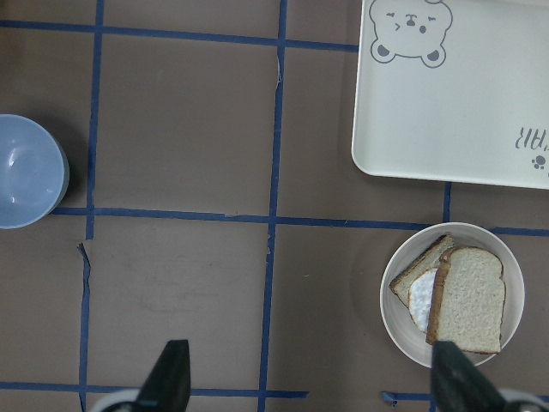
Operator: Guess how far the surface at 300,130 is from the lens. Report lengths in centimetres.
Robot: 53.9 cm
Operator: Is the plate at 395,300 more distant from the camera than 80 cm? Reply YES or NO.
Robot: NO
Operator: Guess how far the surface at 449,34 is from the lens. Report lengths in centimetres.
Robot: 54.5 cm
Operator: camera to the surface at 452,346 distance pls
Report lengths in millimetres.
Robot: 138 mm
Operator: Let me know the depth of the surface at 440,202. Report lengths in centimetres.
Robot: 55.2 cm
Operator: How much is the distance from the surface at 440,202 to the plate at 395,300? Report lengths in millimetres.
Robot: 150 mm
